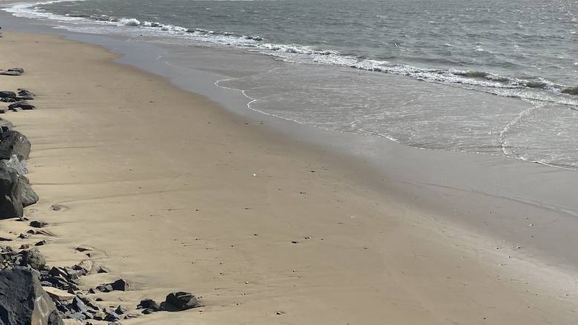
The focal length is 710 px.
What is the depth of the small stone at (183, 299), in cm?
623.0
